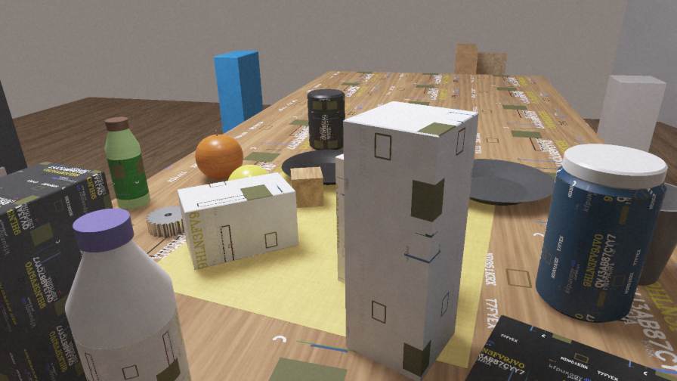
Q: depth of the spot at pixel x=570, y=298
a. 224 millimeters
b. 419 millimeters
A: b.
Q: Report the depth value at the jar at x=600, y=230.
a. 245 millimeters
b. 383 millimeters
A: b.
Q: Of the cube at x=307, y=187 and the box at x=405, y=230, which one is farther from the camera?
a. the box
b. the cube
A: b.
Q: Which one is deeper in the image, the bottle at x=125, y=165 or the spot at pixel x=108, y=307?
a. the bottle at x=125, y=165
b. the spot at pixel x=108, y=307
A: a.
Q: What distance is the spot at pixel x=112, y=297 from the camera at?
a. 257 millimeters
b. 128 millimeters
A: a.
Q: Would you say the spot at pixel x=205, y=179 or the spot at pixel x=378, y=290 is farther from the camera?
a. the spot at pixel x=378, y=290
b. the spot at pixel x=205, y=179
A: b.
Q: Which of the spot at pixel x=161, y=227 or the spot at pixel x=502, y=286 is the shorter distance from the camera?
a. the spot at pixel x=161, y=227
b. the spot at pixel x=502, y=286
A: b.
